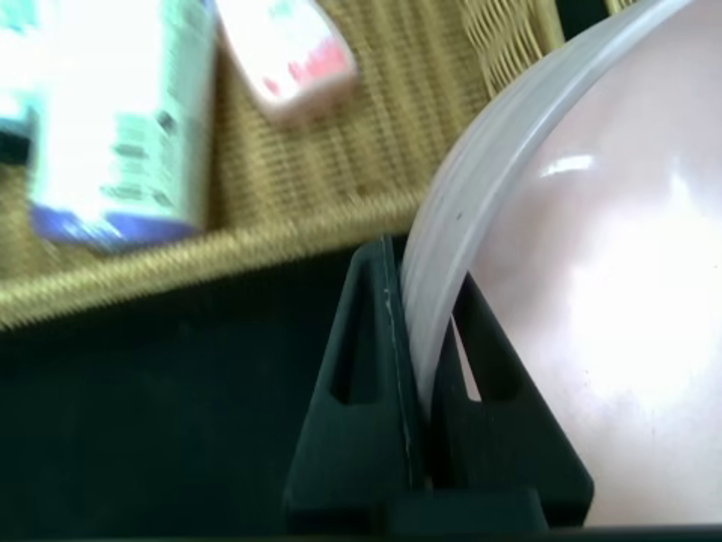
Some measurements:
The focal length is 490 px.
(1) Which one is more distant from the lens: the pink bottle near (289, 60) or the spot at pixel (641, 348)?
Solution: the pink bottle near (289, 60)
